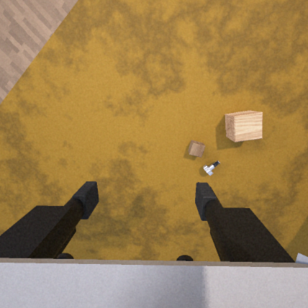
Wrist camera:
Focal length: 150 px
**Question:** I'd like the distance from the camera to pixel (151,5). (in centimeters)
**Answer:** 19.2 cm

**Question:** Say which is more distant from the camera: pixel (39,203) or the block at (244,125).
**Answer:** pixel (39,203)

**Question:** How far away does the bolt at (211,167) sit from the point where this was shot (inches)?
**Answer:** 10.0 in

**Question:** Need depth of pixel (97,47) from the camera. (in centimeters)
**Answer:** 21.7 cm

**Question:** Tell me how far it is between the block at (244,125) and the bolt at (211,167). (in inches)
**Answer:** 3.4 in

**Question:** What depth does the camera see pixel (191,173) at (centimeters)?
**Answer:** 27.6 cm

